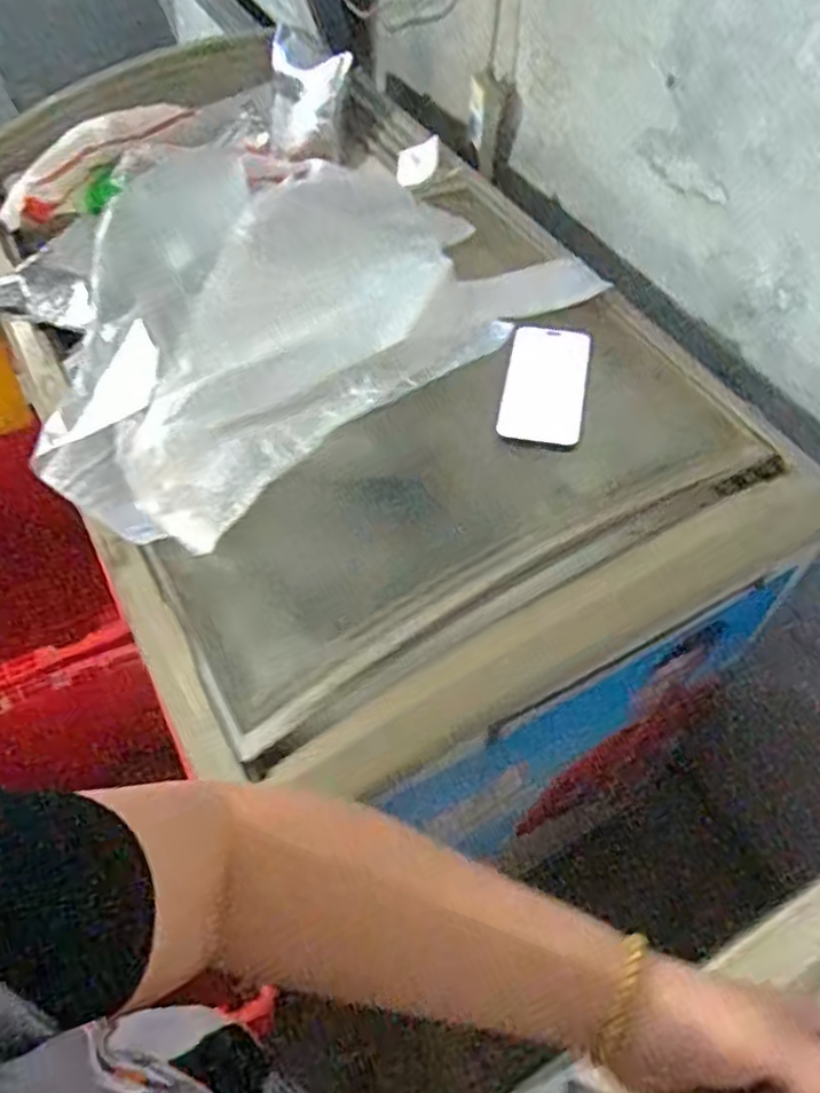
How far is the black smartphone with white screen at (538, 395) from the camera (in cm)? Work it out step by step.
Opposite edges: (553, 329), (535, 446)
Real span ~ 11.5 cm
Span in the image = sqrt((553 - 535)**2 + (446 - 329)**2) = 118 px
Focal length ~ 800 px
Distance from the camera = focal length * real span / span in the image = 800 * 11.5 / 118 = 78.0 cm
